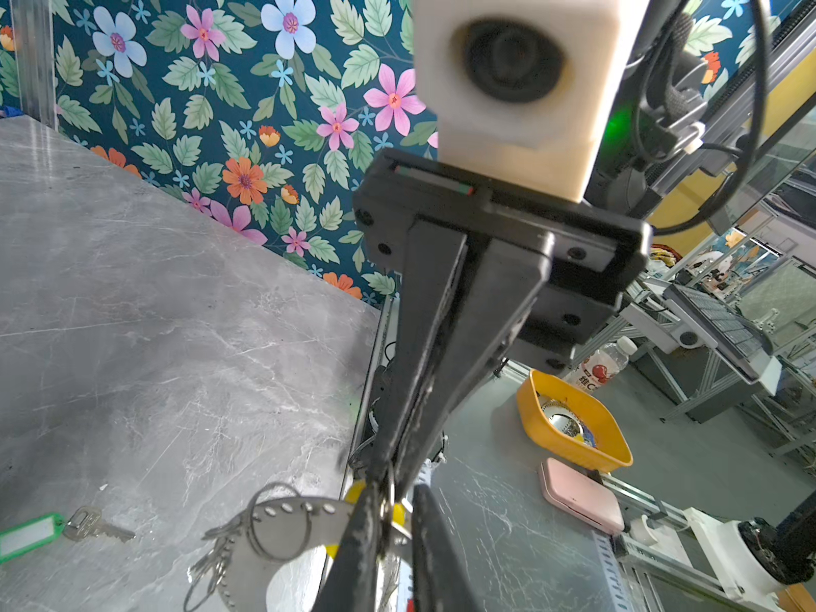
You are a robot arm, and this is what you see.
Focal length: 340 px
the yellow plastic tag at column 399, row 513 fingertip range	15 millimeters
